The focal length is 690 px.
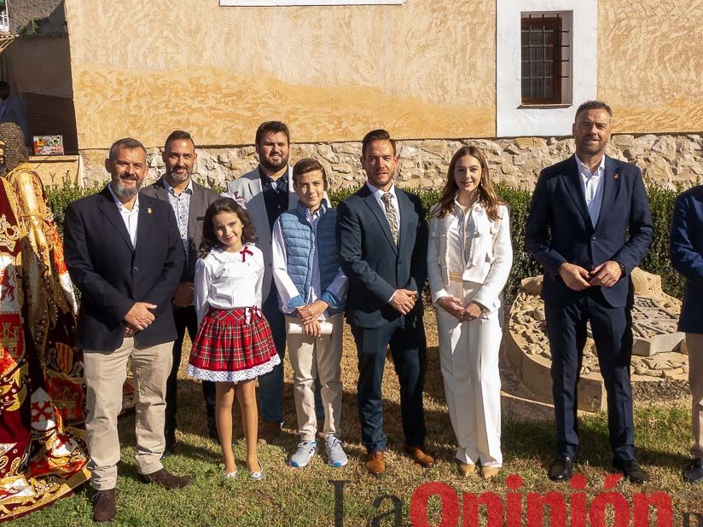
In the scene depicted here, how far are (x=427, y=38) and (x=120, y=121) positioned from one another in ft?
15.0

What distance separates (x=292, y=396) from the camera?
5932 millimetres

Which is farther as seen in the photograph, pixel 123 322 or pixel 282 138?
pixel 282 138

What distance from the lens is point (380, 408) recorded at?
14.6 feet

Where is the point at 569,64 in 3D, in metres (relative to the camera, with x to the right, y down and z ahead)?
(3.24, -2.96, 10.16)

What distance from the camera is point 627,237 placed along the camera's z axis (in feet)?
14.8

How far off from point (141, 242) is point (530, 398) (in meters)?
3.24

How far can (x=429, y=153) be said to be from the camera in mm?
10270

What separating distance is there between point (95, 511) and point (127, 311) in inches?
44.7

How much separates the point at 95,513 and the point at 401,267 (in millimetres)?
2260

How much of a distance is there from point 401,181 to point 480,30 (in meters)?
2.44

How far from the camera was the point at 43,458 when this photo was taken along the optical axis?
14.3 feet

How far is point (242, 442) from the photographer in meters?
4.94

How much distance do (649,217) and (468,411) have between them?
1.70 m

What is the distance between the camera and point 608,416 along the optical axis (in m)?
4.29

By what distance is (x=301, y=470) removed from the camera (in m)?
4.43

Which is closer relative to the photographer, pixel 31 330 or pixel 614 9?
pixel 31 330

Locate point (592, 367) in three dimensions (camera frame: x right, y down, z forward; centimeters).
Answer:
(196, 84, 555)

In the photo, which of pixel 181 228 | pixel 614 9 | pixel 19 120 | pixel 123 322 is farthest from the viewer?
pixel 19 120

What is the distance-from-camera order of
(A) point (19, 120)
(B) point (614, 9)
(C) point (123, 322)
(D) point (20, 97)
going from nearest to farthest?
1. (C) point (123, 322)
2. (B) point (614, 9)
3. (A) point (19, 120)
4. (D) point (20, 97)

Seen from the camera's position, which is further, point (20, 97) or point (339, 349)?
point (20, 97)

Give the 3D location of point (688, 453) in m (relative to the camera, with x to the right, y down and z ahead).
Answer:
(2.25, 1.27, 4.53)

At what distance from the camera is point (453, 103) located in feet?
33.0
